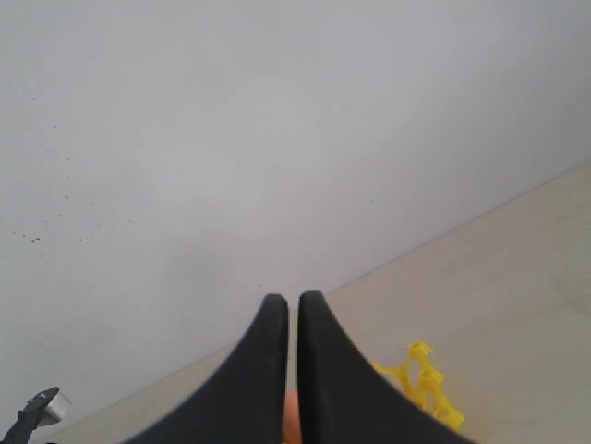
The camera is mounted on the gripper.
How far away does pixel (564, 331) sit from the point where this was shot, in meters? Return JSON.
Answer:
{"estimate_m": 0.404}
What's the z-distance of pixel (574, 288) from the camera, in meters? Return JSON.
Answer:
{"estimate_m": 0.442}
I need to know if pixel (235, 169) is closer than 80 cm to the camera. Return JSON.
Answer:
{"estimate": true}
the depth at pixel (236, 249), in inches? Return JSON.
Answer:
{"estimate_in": 28.4}
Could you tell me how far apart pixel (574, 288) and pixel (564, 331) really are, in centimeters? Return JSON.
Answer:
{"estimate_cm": 5.9}
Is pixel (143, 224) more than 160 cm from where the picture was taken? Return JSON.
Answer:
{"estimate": false}
